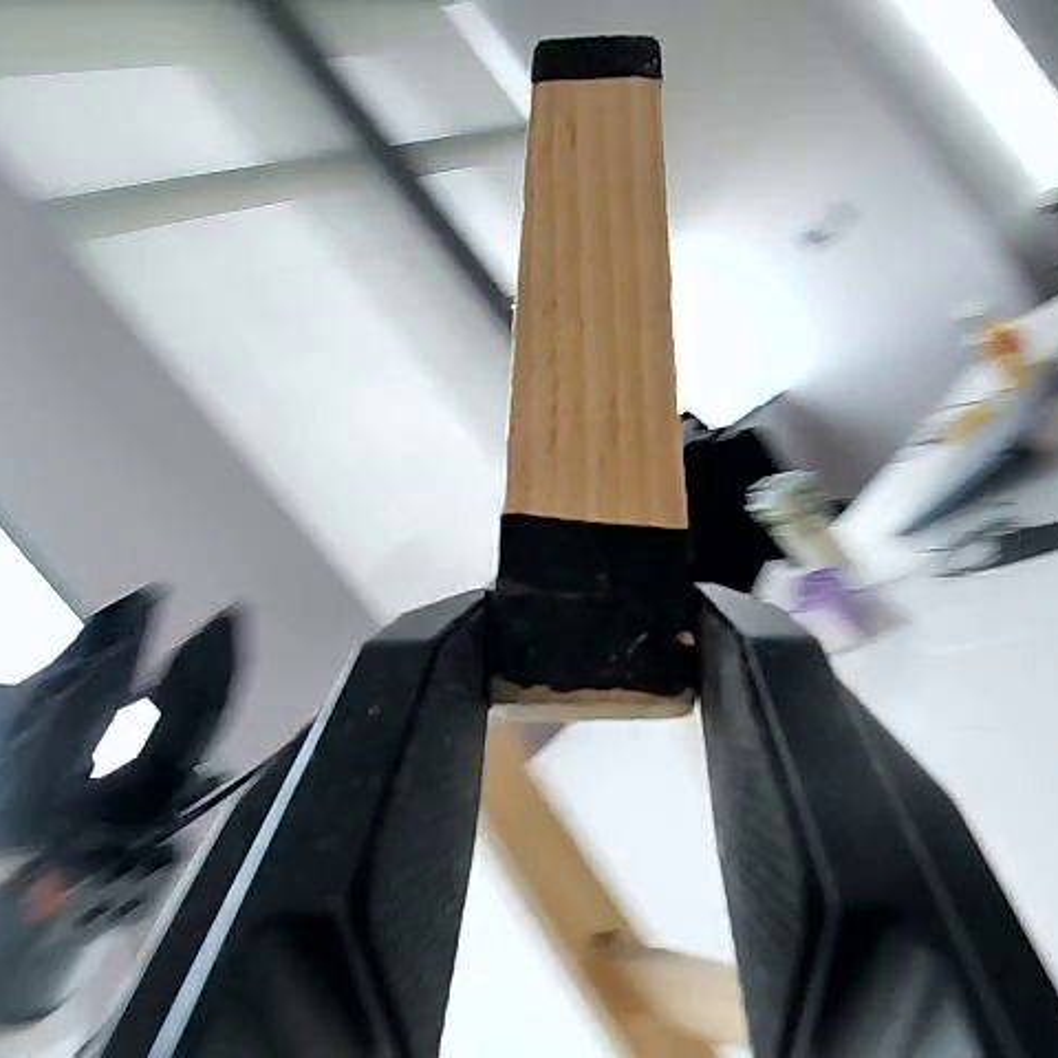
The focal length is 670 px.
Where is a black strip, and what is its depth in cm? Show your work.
Position in the image: (574, 56)
Edge pixels: (533, 60), (659, 56)
Span in pixels = √((659 − 533)² + (60 − 56)²) = 126 px
Physical span ≈ 2.4 cm
Depth = focal length × physical span / span in pixels = 670 × 2.4 / 126 = 12.8 cm
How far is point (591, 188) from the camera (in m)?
0.121
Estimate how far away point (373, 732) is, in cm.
6.4
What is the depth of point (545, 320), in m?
0.113
